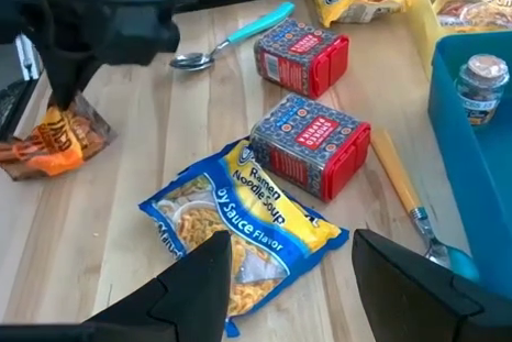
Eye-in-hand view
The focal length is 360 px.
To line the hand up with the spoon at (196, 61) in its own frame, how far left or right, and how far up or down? 4in left, 2in up
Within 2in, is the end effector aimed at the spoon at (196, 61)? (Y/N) N
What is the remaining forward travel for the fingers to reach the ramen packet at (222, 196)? about 7in
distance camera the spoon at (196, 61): about 17in
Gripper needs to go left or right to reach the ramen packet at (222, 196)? left
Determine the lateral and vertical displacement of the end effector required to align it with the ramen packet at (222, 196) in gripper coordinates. 2in left, 2in down
